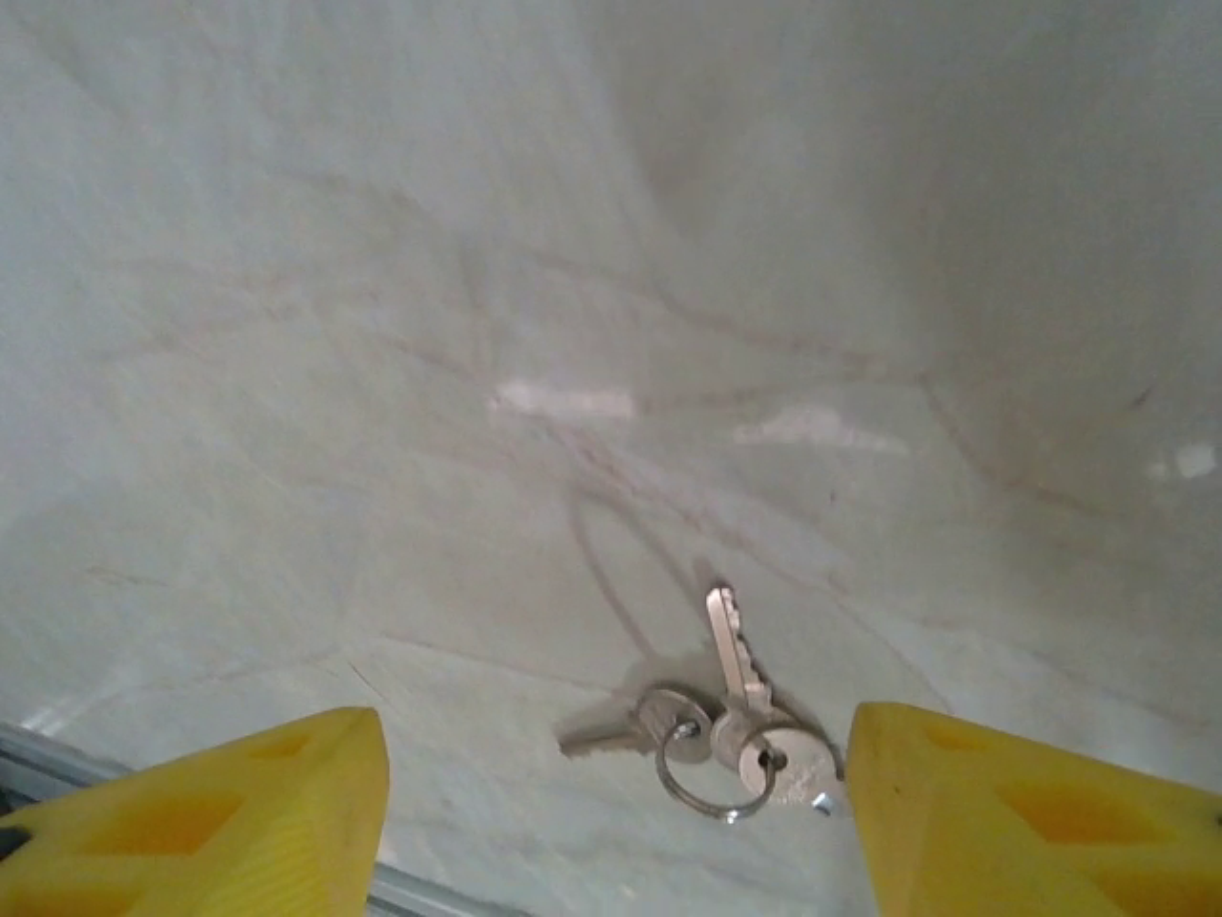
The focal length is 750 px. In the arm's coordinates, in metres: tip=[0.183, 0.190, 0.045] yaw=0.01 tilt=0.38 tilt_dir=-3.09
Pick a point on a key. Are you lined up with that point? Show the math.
Key: at (669, 705)
Spot straight below the gripper: (697, 575)
Offset right in the image ≈ -0.004 m
Offset up in the image ≈ -0.031 m
Image right, in the arm's axes = (cos(yaw), sin(yaw)) = (cos(0.01), sin(0.01)) = (1.000, 0.010)
Image up, in the arm's axes = (-sin(yaw), cos(yaw)) = (-0.010, 1.000)
Move = offset right · image right + offset up · image up = -0.004 · (1.000, 0.010) + (-0.031) · (-0.010, 1.000) = (-0.004, -0.031) m
New position = tip + move = (0.183, 0.190) + (-0.004, -0.031) = (0.179, 0.159) m
Length of the move = √((-0.004)² + (-0.031)²) = 0.031 m
Lined up (within 0.02 m)? 0.031 ≥ 0.02, so no
